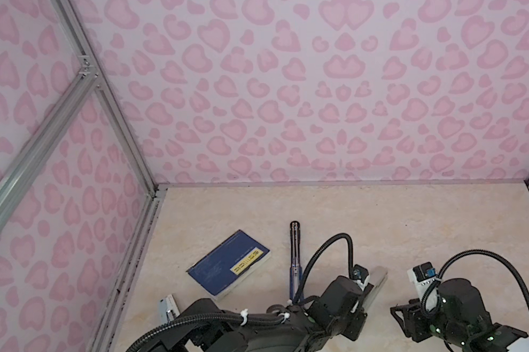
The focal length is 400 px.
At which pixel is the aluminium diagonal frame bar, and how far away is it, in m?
(81, 88), 0.876 m
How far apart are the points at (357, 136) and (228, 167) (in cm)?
40.0
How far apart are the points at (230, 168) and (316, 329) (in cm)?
69.7
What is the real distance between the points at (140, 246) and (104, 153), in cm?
26.3
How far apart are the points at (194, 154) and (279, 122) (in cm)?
27.4
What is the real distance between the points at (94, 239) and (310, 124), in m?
0.626
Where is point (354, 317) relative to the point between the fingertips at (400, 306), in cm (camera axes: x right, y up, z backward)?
-10.7, -1.0, 5.7
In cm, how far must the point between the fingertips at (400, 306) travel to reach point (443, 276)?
15.4
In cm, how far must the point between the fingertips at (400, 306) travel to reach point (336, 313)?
21.3
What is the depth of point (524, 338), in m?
0.620
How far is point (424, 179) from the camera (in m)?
1.255
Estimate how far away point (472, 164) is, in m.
1.216
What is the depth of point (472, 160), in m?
1.211
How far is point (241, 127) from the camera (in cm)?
110.4
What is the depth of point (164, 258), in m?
1.062
